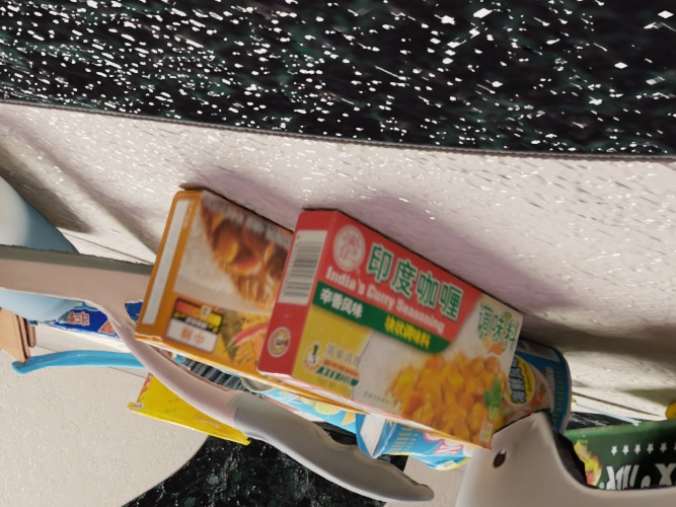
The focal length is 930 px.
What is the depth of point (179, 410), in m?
0.980
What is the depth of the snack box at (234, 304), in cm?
48.0
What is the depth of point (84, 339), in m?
0.966
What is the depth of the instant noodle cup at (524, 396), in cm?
56.3
